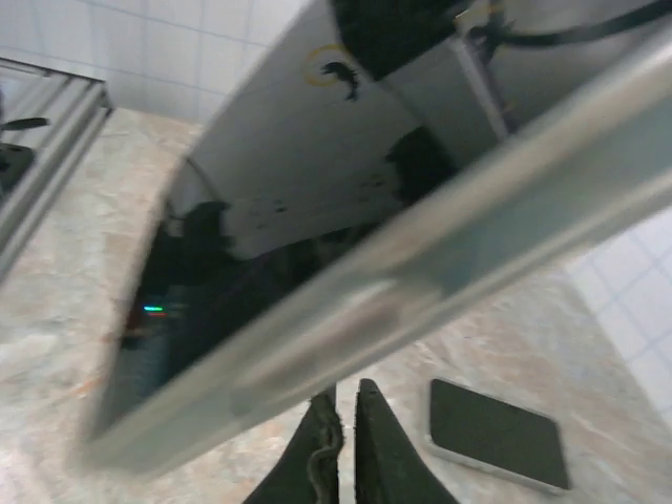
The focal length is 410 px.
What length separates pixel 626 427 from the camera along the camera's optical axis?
0.453m

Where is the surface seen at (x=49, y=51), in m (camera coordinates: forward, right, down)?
(0.596, -0.425, -0.294)

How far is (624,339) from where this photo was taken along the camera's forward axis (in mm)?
553

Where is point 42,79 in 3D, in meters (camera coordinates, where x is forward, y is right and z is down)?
(0.592, -0.434, -0.253)

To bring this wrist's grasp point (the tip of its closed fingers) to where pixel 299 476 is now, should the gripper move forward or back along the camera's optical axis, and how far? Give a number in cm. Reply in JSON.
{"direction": "back", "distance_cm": 3.7}

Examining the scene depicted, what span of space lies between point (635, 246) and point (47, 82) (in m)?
0.866

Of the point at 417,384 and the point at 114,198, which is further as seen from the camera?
the point at 114,198

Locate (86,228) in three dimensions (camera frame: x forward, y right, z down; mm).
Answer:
(425, -264, -25)

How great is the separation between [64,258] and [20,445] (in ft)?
0.579

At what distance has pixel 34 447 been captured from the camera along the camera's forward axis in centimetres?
27.9

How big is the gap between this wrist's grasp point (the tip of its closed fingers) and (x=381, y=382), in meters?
0.320

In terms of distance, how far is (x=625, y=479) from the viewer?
404 mm

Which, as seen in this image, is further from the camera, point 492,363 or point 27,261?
point 492,363

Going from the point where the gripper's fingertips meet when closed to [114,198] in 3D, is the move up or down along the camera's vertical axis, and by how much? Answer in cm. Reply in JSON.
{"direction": "up", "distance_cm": 9.6}

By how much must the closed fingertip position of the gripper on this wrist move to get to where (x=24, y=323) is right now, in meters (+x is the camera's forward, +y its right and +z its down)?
(0.241, -0.263, 0.024)

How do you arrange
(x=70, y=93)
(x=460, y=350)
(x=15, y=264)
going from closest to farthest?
(x=15, y=264) < (x=460, y=350) < (x=70, y=93)

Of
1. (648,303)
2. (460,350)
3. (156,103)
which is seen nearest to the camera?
(460,350)

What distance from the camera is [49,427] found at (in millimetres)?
289

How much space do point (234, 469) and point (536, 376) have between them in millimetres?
344

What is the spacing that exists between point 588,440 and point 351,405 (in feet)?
0.864

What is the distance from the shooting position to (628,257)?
1.857 ft

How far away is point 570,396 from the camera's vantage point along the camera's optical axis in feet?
1.511

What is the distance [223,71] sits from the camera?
64.3 cm

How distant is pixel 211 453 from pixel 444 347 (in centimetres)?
26.5

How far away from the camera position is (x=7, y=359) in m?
0.313

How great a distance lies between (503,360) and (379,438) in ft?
1.474

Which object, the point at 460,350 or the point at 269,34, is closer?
the point at 460,350
